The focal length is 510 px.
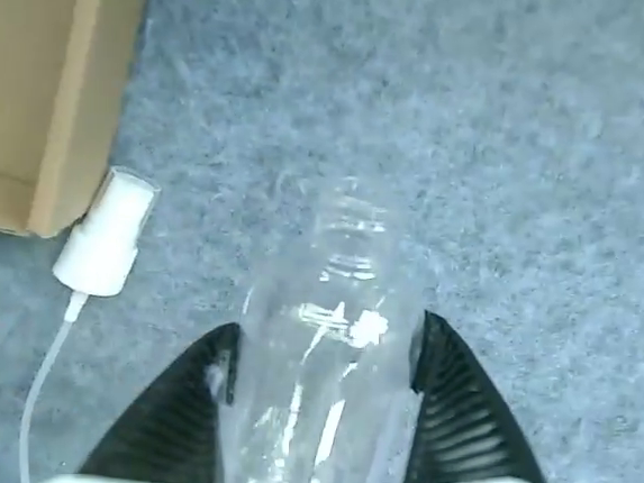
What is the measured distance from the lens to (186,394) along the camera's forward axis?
0.10 metres

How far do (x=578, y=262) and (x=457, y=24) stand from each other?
100mm

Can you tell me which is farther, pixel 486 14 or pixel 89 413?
pixel 89 413

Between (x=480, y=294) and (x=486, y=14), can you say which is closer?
(x=486, y=14)

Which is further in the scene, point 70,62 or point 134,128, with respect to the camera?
point 134,128

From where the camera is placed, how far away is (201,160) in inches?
7.10

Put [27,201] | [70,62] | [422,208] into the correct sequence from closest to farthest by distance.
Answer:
1. [70,62]
2. [27,201]
3. [422,208]

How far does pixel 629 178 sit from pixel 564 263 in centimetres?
3.9

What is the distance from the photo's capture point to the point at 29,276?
0.19m

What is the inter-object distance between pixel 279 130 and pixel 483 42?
0.251 feet

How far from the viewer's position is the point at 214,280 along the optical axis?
0.630ft

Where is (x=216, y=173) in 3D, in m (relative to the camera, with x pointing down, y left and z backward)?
(-0.024, 0.037, -0.182)

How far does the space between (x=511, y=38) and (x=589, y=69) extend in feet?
0.10

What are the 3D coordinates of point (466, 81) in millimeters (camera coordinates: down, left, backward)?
(-56, -51, -175)

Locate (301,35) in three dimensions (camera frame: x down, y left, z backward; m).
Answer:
(-0.069, 0.007, -0.171)

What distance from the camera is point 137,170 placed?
18.1 centimetres

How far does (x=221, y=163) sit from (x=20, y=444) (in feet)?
0.46

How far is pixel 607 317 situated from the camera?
19.9cm

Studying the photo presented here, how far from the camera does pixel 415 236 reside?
18.9 centimetres

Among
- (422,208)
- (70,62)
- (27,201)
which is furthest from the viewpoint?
(422,208)

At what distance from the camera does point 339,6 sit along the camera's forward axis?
16.9cm

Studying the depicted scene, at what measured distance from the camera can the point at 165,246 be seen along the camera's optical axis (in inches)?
7.41

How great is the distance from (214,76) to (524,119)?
110 millimetres
